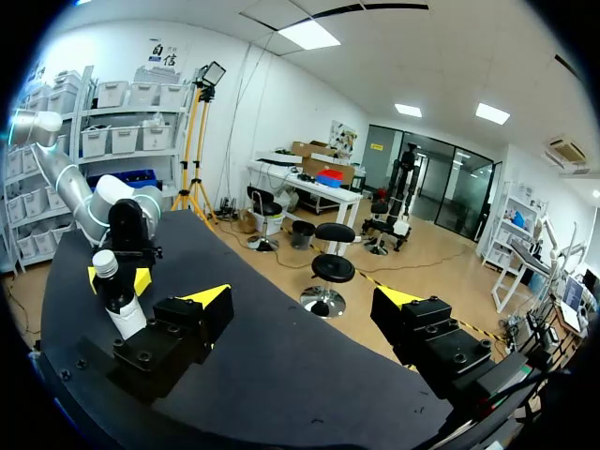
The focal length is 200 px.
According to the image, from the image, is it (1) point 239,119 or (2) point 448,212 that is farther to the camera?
(2) point 448,212

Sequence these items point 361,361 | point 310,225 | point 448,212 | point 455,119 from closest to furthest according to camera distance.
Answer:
point 361,361 < point 310,225 < point 455,119 < point 448,212

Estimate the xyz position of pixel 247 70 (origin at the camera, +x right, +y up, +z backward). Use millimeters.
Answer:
(-762, 2037, -1947)

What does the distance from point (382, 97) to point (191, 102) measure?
3.316 m

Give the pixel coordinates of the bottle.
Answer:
[120,304]

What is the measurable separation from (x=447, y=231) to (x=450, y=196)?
0.866 metres

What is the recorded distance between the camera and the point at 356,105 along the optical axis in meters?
3.997

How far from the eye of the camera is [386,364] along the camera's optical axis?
0.285m

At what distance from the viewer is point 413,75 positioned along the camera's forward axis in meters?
1.796

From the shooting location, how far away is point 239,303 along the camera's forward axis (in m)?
0.406

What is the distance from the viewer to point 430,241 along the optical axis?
3.159m

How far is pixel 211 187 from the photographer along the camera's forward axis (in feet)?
7.836

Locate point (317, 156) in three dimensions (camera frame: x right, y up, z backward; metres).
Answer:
(0.188, 1.088, -3.004)

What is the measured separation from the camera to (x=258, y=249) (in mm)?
2056

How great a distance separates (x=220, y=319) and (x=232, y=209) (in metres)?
2.878

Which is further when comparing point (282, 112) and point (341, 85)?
point (341, 85)

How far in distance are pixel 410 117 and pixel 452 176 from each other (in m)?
1.742

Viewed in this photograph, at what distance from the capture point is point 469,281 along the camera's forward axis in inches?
77.00
